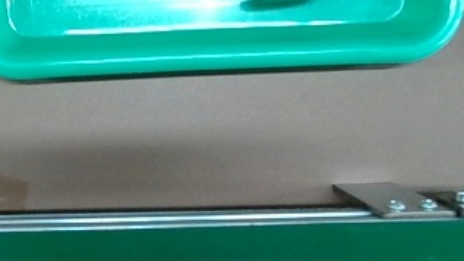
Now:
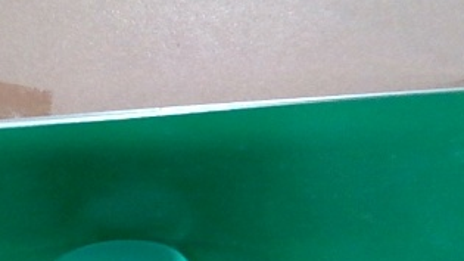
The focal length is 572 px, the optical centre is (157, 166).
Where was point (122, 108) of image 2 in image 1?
[80, 196]
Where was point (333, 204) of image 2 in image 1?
out of view
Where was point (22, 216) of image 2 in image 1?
out of view
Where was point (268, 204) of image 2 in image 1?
out of view
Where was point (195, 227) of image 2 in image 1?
out of view
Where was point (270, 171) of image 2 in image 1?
out of view
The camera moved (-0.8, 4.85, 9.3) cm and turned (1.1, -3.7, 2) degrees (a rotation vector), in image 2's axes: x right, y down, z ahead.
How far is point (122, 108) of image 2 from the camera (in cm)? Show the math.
Match in image 1: (80, 196)
Lens distortion: small
With the camera's turn undone = (80, 196) rotated by (-1.1, 3.7, -2) degrees = (119, 209)
Shift in y = 209 - 108 = 101 px
Pixels from centre = 209 - 166 = 43 px
Depth = (focal length × move down - pixels from centre × move ahead) / shift = (572 × 4.85 - 43 × 9.3) / 101 = (2774.2 - 399.9) / 101 = 2374.3 / 101 = 23.5 cm
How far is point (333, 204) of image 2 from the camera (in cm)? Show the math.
Match in image 1: out of view, so can't triangulate
Estimated depth ≈ 16.2 cm
